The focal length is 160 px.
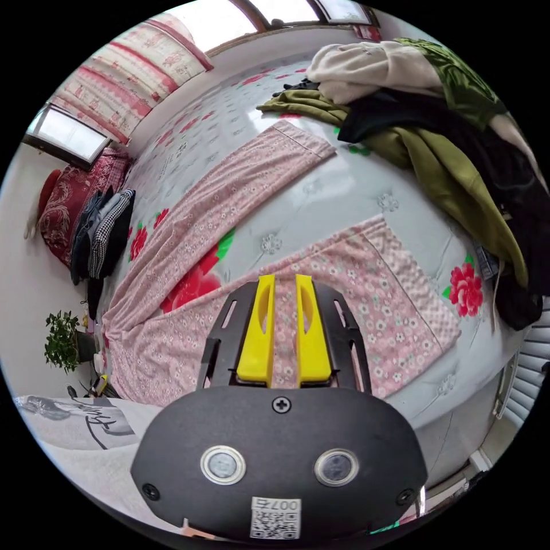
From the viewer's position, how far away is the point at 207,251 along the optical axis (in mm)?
276

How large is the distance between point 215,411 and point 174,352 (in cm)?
30.4

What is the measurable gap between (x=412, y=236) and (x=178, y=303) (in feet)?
1.346

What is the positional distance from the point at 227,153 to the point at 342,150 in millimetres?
285

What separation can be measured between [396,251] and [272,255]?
0.553 feet

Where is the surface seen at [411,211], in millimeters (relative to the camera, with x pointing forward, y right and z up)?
(167, 195, 96)

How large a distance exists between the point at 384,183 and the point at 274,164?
19.8cm

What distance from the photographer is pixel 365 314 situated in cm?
17.1

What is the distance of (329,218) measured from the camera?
20.8 centimetres

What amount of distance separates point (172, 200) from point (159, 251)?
0.181 meters

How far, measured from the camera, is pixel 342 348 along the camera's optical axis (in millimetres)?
67

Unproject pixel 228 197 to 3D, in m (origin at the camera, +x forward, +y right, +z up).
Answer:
(0.290, -0.090, 0.163)

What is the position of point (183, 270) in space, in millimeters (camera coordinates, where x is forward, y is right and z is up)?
(287, -178, 19)

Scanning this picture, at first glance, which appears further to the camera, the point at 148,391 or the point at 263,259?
the point at 148,391

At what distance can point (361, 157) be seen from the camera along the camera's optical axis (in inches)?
8.09

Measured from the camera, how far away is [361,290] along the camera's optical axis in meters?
0.178

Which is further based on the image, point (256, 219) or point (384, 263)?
point (256, 219)

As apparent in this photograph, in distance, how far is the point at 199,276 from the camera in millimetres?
275

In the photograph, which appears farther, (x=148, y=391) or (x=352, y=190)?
(x=148, y=391)

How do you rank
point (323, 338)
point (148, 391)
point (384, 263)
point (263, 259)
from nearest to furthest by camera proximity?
point (323, 338) < point (384, 263) < point (263, 259) < point (148, 391)

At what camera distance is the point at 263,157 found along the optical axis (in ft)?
0.922

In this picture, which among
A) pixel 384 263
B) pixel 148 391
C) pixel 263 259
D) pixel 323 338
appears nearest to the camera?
pixel 323 338

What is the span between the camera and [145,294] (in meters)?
0.349
